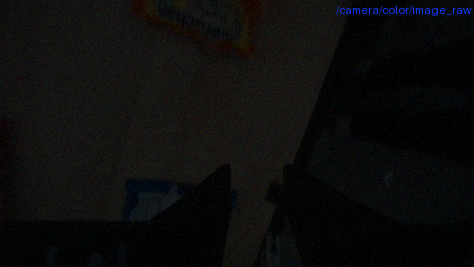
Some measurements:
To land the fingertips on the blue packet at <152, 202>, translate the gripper 10 centimetres to the left, 10 centimetres down and 12 centimetres forward.
